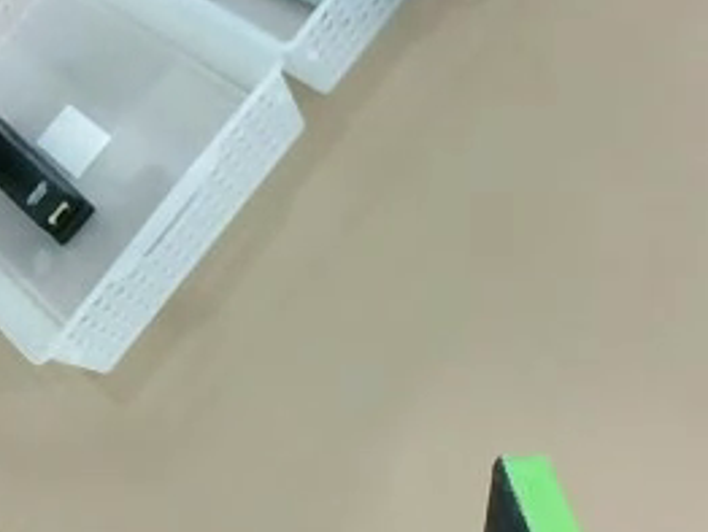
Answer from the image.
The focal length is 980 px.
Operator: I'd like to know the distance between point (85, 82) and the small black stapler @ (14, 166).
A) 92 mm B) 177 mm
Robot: A
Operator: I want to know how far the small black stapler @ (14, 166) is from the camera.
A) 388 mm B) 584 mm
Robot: B
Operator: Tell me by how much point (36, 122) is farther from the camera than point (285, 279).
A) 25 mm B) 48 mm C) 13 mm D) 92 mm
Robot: D
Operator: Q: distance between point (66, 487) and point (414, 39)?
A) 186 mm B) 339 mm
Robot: B
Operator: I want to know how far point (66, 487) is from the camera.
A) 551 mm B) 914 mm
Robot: A
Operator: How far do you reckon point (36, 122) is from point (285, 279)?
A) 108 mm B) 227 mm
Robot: B
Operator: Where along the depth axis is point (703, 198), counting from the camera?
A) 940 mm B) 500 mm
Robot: B
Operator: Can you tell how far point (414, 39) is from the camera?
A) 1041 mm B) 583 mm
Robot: B
